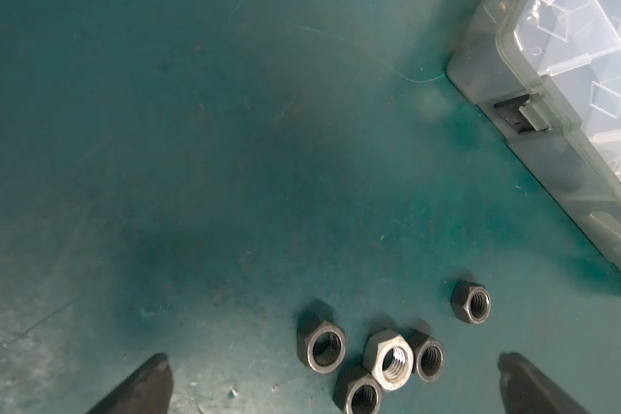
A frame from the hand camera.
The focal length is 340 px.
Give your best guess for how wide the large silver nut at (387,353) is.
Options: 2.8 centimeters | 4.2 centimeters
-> 2.8 centimeters
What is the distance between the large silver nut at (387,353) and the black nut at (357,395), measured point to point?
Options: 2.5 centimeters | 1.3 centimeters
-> 2.5 centimeters
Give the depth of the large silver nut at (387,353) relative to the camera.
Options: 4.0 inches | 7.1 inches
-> 7.1 inches
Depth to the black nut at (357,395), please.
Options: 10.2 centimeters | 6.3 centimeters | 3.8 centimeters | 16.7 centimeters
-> 16.7 centimeters
